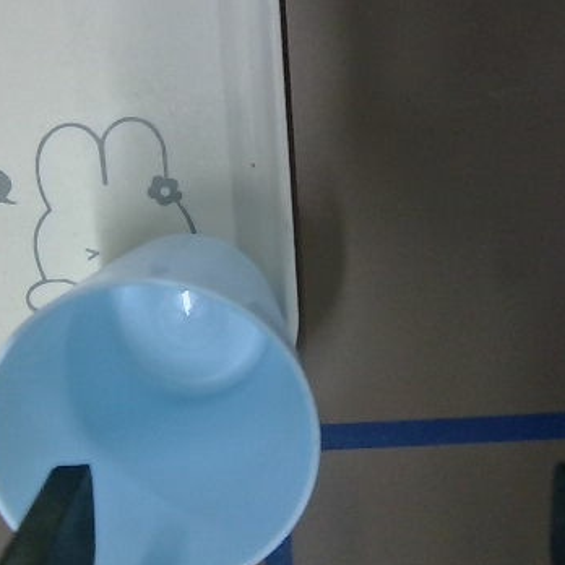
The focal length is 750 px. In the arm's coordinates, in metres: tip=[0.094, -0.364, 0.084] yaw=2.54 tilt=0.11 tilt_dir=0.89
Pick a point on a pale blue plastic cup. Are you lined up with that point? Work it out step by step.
Pale blue plastic cup: pixel (146, 418)
Where the gripper would land: (312, 327)
Gap right in the image: about -0.050 m
Gap up in the image: about -0.019 m
Image right, in the arm's axes = (cos(yaw), sin(yaw)) = (cos(2.54), sin(2.54)) = (-0.824, 0.566)
Image up, in the arm's axes = (-sin(yaw), cos(yaw)) = (-0.566, -0.824)
Move = gap right * image right + gap up * image up = -0.050 * (-0.824, 0.566) + (-0.019) * (-0.566, -0.824) = (0.052, -0.013) m
Goal = tip + move = (0.094, -0.364) + (0.052, -0.013) = (0.146, -0.377) m
Length of the move = sqrt(0.052^2 + (-0.013)^2) = 0.054 m
Lined up (within 0.02 m)? 0.054 >= 0.02, so no
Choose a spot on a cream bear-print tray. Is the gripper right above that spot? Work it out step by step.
Cream bear-print tray: pixel (73, 12)
Where the gripper would land: (312, 327)
Gap right in the image: about -0.072 m
Gap up in the image: about 0.101 m
Image right, in the arm's axes = (cos(yaw), sin(yaw)) = (cos(2.54), sin(2.54)) = (-0.824, 0.566)
Image up, in the arm's axes = (-sin(yaw), cos(yaw)) = (-0.566, -0.824)
Move = gap right * image right + gap up * image up = -0.072 * (-0.824, 0.566) + 0.101 * (-0.566, -0.824) = (0.002, -0.124) m
Goal = tip + move = (0.094, -0.364) + (0.002, -0.124) = (0.096, -0.488) m
Length of the move = sqrt(0.002^2 + (-0.124)^2) = 0.124 m
Lined up (within 0.02 m)? 0.124 >= 0.02, so no
